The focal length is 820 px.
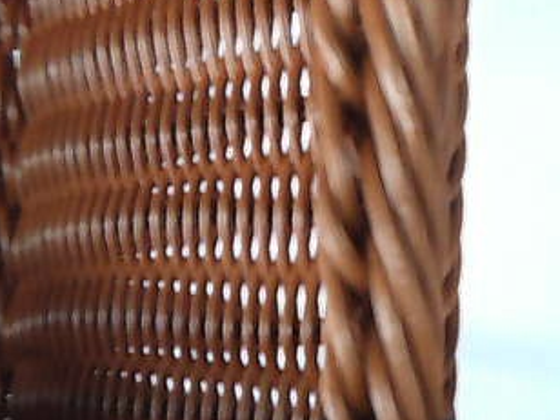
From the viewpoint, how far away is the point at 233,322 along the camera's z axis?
7.54 inches

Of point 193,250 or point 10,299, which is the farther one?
point 10,299

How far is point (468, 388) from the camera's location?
0.981ft

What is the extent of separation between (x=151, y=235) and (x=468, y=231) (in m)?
0.15

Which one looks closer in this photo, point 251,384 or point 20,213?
point 251,384

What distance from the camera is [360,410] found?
0.09 m

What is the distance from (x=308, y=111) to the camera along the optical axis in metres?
0.19

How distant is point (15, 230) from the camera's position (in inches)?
9.94

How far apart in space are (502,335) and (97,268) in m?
0.15

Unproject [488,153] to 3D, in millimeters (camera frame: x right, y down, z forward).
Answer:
(84, -23, 326)

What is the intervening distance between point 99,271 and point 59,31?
0.231 feet

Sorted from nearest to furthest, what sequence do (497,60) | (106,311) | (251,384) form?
(251,384) < (106,311) < (497,60)

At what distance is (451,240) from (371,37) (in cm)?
2.7

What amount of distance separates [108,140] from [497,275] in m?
0.16

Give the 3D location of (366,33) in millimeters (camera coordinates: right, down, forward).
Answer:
(10, -19, 91)

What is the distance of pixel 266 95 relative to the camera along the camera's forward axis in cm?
19.4

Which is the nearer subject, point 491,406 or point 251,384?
point 251,384

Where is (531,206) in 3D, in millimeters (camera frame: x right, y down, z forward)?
(96, -2, 305)

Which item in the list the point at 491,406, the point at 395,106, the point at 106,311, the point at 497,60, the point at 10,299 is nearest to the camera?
the point at 395,106

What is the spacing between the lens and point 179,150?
21.0 centimetres

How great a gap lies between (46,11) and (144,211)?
0.238ft

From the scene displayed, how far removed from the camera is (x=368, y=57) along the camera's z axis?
0.09 meters

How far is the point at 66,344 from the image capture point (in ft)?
0.76
